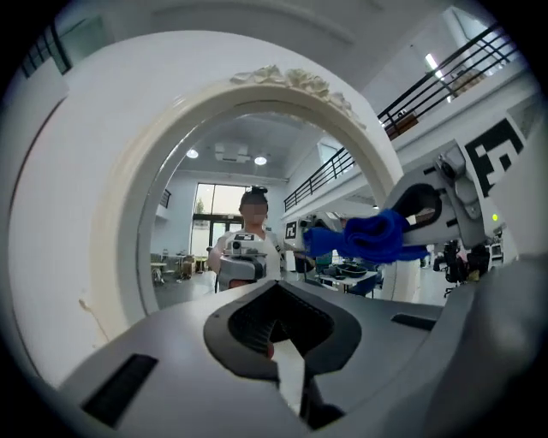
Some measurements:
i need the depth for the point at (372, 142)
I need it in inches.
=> Its depth is about 8.8 in.
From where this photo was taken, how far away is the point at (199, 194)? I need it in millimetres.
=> Its depth is about 5954 mm.
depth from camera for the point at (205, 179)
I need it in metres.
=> Roughly 6.093 m from the viewpoint.
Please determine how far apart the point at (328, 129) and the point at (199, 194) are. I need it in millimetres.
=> Approximately 7007 mm.
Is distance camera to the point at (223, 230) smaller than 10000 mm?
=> yes
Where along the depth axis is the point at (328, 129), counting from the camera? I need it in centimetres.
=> Approximately 26.0 cm.
